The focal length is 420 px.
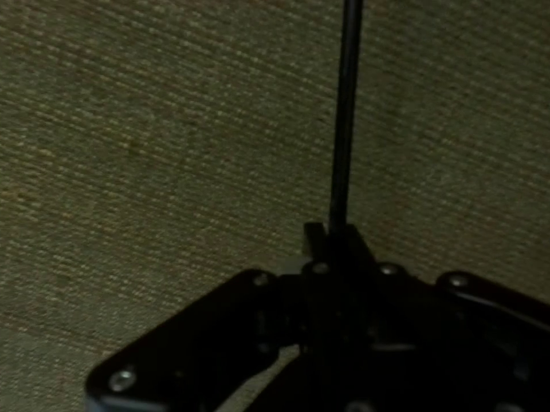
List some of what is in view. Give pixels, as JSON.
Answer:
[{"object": "hanger", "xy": [345, 115]}]

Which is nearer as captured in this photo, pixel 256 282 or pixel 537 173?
pixel 256 282

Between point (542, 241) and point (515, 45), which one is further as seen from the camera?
point (542, 241)

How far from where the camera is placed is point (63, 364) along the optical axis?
0.229m

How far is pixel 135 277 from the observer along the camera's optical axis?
20.5 centimetres

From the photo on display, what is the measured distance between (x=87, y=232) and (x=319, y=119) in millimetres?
120

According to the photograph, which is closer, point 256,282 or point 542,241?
point 256,282

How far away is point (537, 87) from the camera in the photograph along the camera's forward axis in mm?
177

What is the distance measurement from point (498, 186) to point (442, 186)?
0.080ft

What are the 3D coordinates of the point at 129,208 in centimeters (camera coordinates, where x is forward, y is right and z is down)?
(19.2, -6.8, 0.1)

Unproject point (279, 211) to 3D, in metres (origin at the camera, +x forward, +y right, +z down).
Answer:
(0.196, 0.002, 0.003)

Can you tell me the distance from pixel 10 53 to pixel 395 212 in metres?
0.179

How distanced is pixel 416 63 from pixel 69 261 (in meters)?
0.182

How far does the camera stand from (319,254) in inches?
5.50

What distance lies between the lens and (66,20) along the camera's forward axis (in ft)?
0.536

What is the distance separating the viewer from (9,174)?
18.5 centimetres

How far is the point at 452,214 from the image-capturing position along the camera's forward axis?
0.197 metres

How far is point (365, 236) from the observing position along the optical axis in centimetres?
20.1
